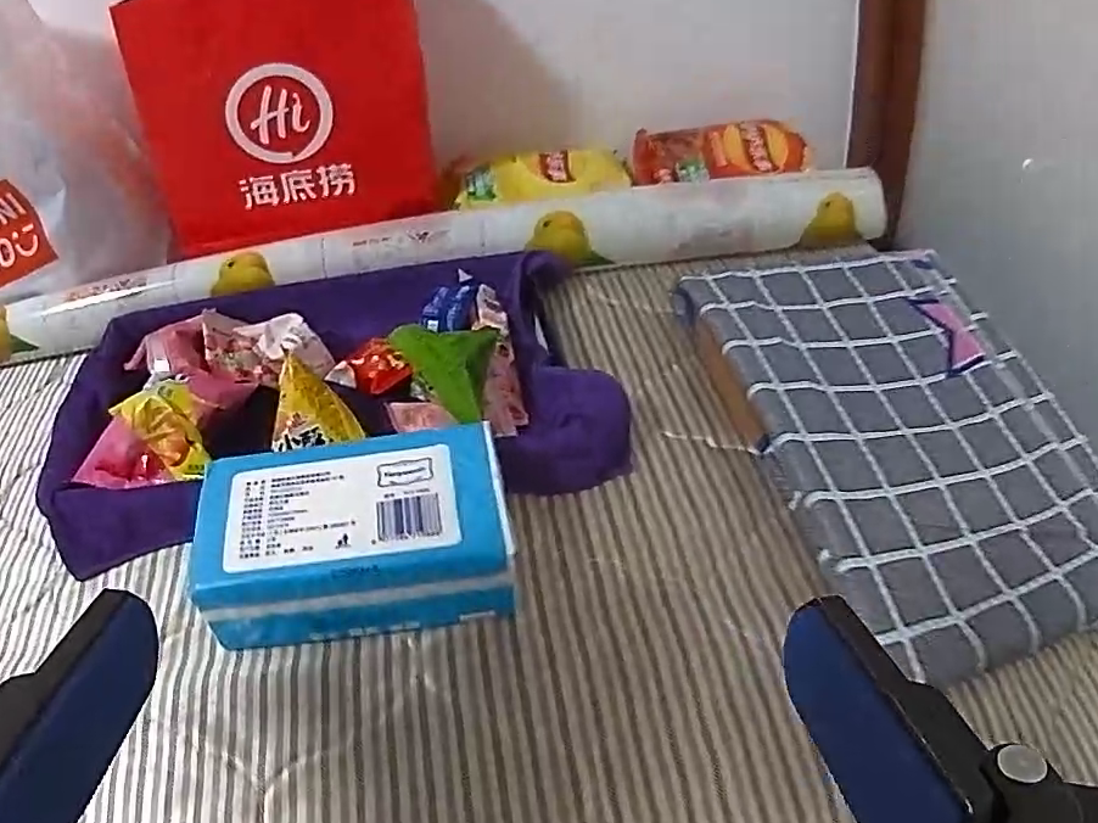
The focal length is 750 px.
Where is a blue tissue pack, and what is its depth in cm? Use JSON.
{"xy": [367, 536], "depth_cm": 34.2}
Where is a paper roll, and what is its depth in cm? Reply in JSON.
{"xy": [806, 206], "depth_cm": 57.7}
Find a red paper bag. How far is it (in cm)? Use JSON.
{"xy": [278, 74], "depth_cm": 51.9}
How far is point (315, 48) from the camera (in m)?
0.509
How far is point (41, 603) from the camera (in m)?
0.391
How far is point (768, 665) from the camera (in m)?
0.327
